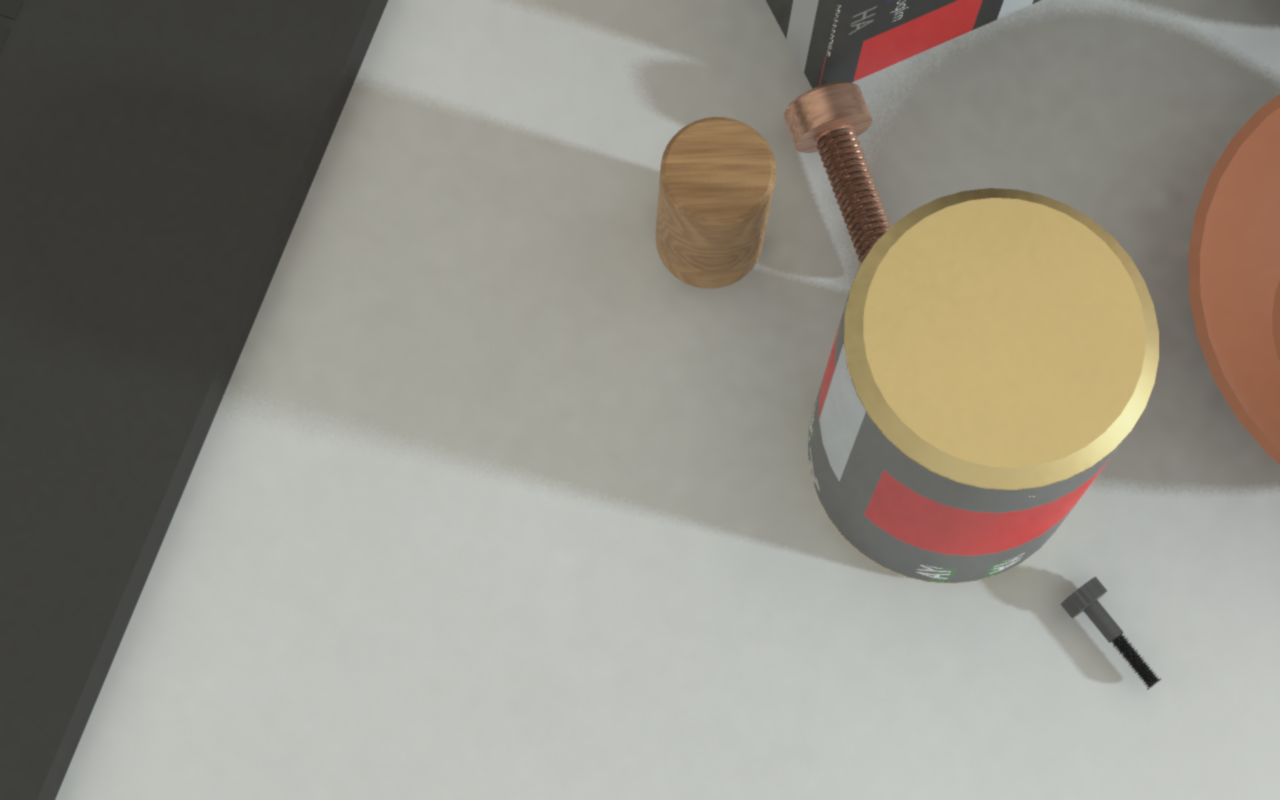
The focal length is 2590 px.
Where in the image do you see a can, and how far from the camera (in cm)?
(979, 383), 59.8 cm

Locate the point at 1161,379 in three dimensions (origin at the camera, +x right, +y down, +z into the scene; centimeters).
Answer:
(14.4, -0.6, 71.5)

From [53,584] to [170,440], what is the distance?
0.05m

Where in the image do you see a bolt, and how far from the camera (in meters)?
(838, 147), 0.715 meters

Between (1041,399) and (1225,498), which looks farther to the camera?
(1225,498)

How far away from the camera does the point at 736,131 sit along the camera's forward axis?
67.5 centimetres

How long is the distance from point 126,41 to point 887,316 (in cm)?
24.9

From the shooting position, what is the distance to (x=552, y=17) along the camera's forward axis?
74.2 centimetres

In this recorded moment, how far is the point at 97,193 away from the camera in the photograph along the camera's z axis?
71.1 cm

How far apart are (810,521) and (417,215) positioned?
13.9 centimetres

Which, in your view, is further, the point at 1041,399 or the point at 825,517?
the point at 825,517

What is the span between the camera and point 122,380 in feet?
2.28

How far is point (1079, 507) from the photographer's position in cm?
70.4

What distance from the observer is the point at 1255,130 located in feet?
2.27

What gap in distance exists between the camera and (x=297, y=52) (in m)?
0.72

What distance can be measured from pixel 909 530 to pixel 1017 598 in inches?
2.42

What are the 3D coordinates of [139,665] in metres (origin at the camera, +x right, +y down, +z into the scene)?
(-0.133, 0.070, 0.686)

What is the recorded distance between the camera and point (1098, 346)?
1.973ft

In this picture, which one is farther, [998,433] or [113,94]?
[113,94]
